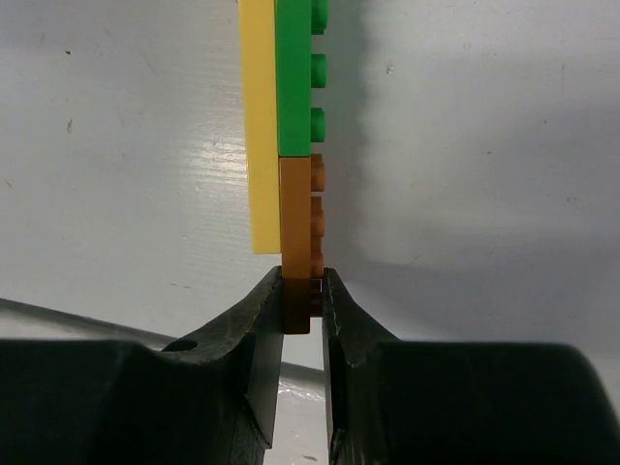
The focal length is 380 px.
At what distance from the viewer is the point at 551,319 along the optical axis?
5.83 inches

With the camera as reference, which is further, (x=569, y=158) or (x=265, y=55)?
(x=569, y=158)

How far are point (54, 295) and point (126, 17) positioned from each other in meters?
0.163

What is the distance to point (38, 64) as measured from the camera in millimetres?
168

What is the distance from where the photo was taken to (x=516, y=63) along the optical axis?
0.121m

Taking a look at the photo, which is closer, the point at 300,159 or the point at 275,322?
the point at 275,322

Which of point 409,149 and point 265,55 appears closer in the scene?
point 265,55

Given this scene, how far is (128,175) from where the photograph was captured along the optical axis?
0.177 m

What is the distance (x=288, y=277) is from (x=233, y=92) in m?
0.077

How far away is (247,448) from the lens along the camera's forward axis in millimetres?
62

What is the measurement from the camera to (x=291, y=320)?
103mm

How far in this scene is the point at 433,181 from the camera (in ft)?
0.464

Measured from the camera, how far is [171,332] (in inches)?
8.15

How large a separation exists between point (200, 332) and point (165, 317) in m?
0.136

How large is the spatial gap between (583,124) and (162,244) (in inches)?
7.08

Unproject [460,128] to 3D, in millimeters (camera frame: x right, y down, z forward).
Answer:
(50, -36, 132)

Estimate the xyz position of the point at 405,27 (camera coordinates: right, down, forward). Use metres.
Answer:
(0.029, -0.068, 0.126)

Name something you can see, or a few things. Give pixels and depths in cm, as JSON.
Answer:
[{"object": "green brick", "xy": [296, 78], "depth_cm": 10.7}, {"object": "orange-brown brick", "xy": [298, 218], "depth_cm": 12.3}, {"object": "yellow plate", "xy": [257, 127], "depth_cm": 11.2}]
